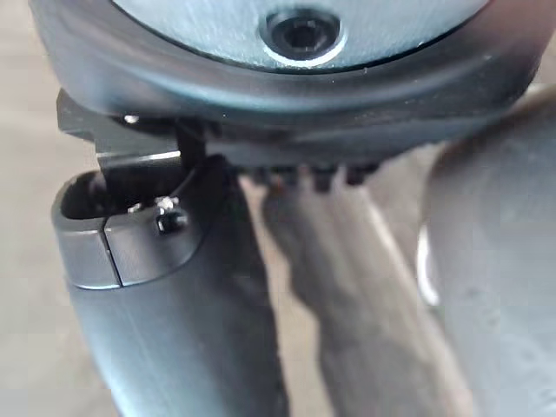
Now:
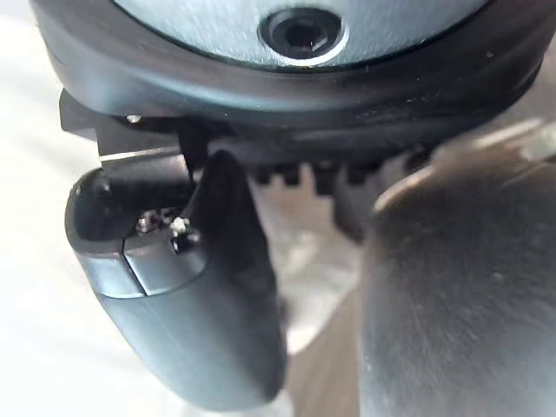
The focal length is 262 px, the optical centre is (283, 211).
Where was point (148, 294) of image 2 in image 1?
moved
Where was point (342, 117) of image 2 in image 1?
on the gripper
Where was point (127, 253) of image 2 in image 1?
moved
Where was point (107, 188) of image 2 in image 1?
on the gripper
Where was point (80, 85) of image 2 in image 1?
on the gripper
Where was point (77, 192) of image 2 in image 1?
on the gripper
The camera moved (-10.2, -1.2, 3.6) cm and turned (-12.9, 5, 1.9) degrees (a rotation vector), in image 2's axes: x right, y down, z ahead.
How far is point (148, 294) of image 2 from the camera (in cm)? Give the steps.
Match in image 1: it moved, so can't triangulate
Depth ≈ 5.8 cm
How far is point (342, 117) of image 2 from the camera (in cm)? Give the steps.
Match in image 1: it moves with the camera, so can't triangulate
Depth ≈ 5.6 cm
